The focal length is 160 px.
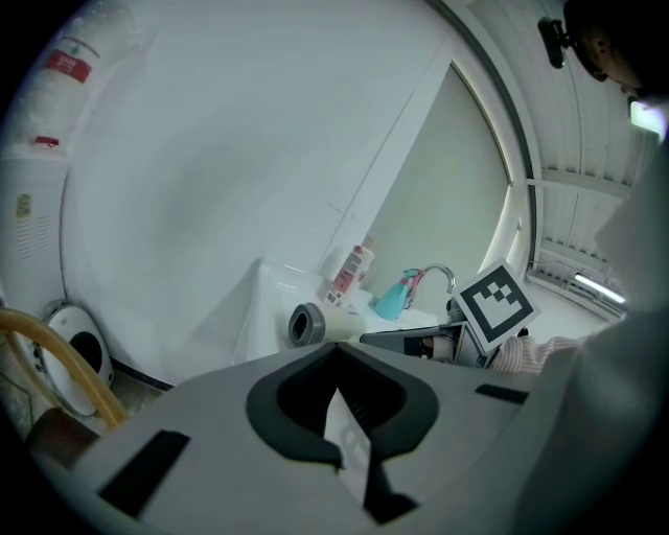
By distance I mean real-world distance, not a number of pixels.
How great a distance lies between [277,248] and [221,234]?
0.148m

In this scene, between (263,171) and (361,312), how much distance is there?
47.0 centimetres

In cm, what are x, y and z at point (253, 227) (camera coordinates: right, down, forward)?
(-20.2, -10.2, 36.2)

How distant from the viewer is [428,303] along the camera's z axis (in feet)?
3.229

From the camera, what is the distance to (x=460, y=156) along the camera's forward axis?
2.234ft

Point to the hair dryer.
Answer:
[314, 324]

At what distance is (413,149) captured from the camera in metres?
0.572

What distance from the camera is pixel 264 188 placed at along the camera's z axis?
1.118 feet

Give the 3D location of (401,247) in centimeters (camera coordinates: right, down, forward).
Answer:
(32.4, -10.2, 72.3)

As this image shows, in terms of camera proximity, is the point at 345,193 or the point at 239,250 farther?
the point at 345,193

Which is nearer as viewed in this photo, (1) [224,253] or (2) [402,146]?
(1) [224,253]

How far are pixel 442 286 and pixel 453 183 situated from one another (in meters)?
0.686

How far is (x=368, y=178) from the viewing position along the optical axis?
0.416m

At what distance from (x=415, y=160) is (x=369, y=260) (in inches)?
23.38

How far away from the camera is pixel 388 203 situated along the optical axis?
61.8cm

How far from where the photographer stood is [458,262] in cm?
98.1

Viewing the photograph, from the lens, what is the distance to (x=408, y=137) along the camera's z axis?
0.406 metres

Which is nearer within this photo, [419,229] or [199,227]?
[199,227]
